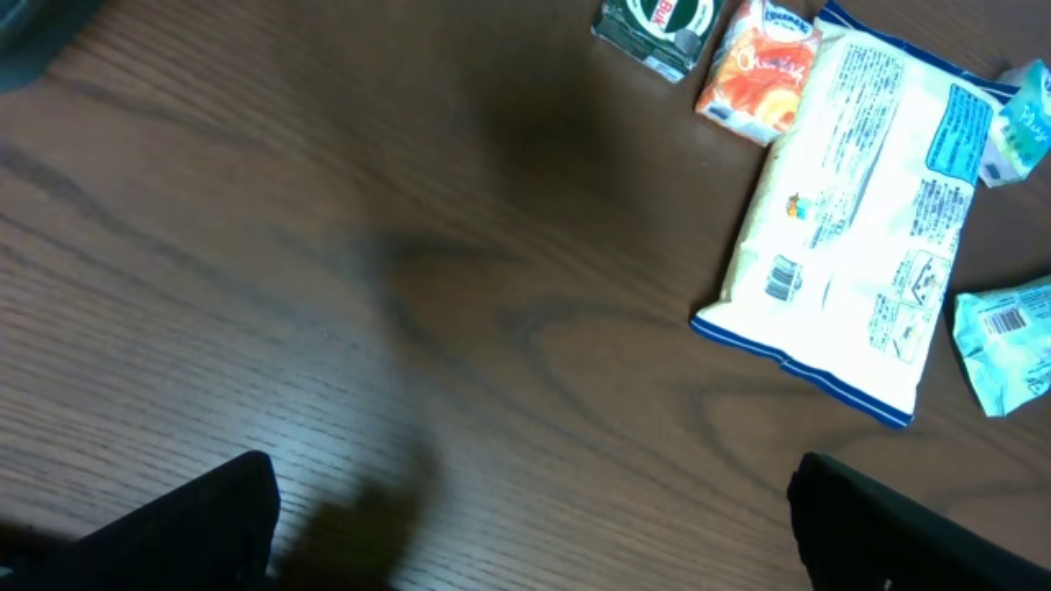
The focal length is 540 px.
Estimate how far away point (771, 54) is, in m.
0.30
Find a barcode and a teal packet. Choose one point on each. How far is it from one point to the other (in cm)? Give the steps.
Barcode: pixel (785, 270), depth ≈ 29.6 cm
Teal packet: pixel (1002, 330), depth ≈ 35.1 cm
Gap in the image plane ≈ 17.6 cm
Depth gap = 35.1 − 29.6 = 5.5 cm
Distance = √(gap in the image plane² + depth gap²) = √(17.6² + 5.5²) = 18.4 cm
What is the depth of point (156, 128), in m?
0.25
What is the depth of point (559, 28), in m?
0.30
